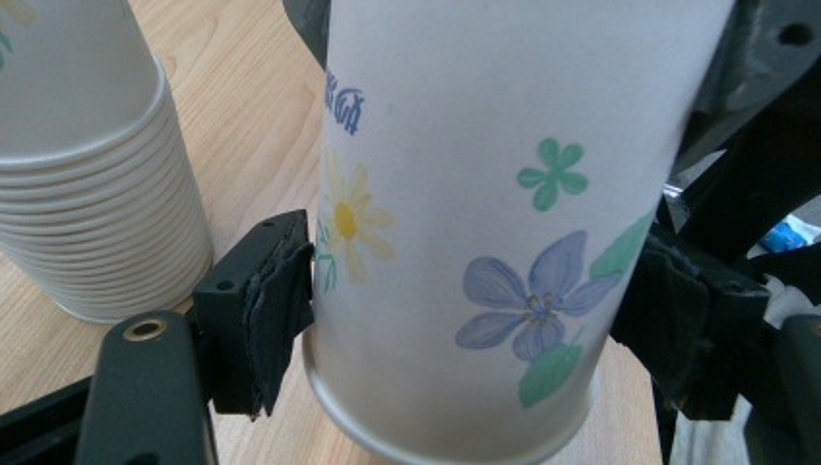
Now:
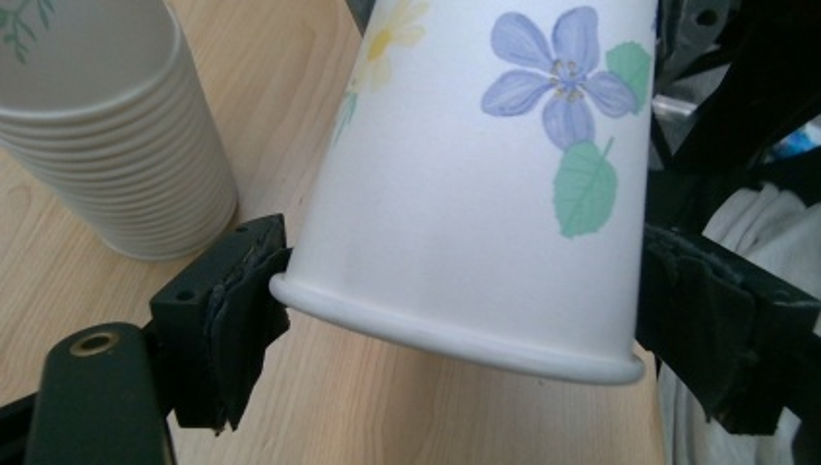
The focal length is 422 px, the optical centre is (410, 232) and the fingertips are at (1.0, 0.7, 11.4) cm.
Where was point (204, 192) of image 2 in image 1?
[174, 251]
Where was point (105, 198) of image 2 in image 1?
[60, 255]
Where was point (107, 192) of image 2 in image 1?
[63, 248]
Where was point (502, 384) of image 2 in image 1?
out of view
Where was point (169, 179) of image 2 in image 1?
[134, 235]
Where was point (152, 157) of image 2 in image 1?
[120, 211]
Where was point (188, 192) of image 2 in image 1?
[156, 251]
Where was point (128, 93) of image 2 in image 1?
[99, 141]
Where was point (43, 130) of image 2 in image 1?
out of view
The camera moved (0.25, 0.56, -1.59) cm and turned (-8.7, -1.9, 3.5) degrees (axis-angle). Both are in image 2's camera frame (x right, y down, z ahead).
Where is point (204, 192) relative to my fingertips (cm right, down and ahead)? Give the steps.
Match in image 1: (174, 251)
Lens distortion: small
With the camera's turn undone = (174, 251) rotated by (8.7, 1.9, -3.5) degrees = (191, 201)
Disparity in x = 191 - 204 = -13 px
Pixels from centre = 191 - 410 = -219 px
Depth = (focal length · move right - pixels from centre · move ahead) / disparity = (422 · 0.25 - (-219) · (-1.59)) / (-13) = (105.5 - 348.21) / (-13) = -242.71 / (-13) = 18.7 cm
Right of the camera = (x - centre x) · depth / focal length = (204 - 410) · 18.7 / 422 = -9.1 cm
Down from the camera = (y - centre y) · depth / focal length = (192 - 232) · 18.7 / 422 = -1.8 cm
Offset = (right, down, depth) - fingertips = (-9.1, -1.8, 18.7) - (1.0, 0.7, 11.4) = (-10.1, -2.5, 7.3) cm
Between the fingers? no
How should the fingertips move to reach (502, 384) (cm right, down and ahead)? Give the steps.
Match in image 1: out of view, so can't triangulate
Depth by eye ≈ 20.7 cm
Right of the camera = (x - centre x) · depth / focal length = (502 - 410) · 20.7 / 422 = 4.5 cm
Down from the camera = (y - centre y) · depth / focal length = (384 - 232) · 20.7 / 422 = 7.5 cm
Offset = (right, down, depth) - fingertips = (4.5, 7.5, 20.7) - (1.0, 0.7, 11.4) = (3.5, 6.8, 9.3) cm
Between the fingers? no
